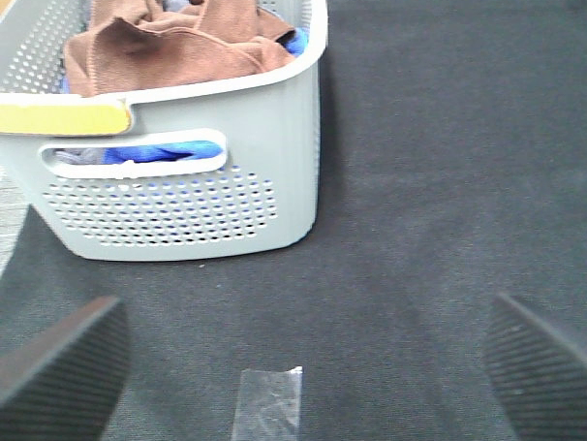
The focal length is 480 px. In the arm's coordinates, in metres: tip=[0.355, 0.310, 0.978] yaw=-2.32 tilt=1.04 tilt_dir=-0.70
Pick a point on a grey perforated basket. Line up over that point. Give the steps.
Grey perforated basket: at (195, 101)
Where the gripper would land: below the image
Gap right in the image ≈ -0.070 m
Gap up in the image ≈ 0.174 m
Image right, in the arm's axes = (cos(yaw), sin(yaw)) = (cos(-2.32), sin(-2.32)) = (-0.681, -0.732)
Image up, in the arm's axes = (-sin(yaw), cos(yaw)) = (0.732, -0.681)
Move = gap right × image right + gap up × image up = -0.070 × (-0.681, -0.732) + 0.174 × (0.732, -0.681) = (0.175, -0.067) m
New position = tip + move = (0.355, 0.310) + (0.175, -0.067) = (0.530, 0.243) m
Distance to move = √(0.175² + (-0.067)²) = 0.187 m
Lined up already (within 0.02 m)? 0.187 ≥ 0.02, so no
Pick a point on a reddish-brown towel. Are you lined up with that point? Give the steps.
Reddish-brown towel: at (175, 43)
Where the gripper would land: below the image
Gap right in the image ≈ -0.132 m
Gap up in the image ≈ 0.354 m
Image right, in the arm's axes = (cos(yaw), sin(yaw)) = (cos(-2.32), sin(-2.32)) = (-0.681, -0.732)
Image up, in the arm's axes = (-sin(yaw), cos(yaw)) = (0.732, -0.681)
Move = gap right × image right + gap up × image up = -0.132 × (-0.681, -0.732) + 0.354 × (0.732, -0.681) = (0.349, -0.144) m
New position = tip + move = (0.355, 0.310) + (0.349, -0.144) = (0.704, 0.166) m
Distance to move = √(0.349² + (-0.144)²) = 0.378 m
Lined up (within 0.02 m)? 0.378 ≥ 0.02, so no
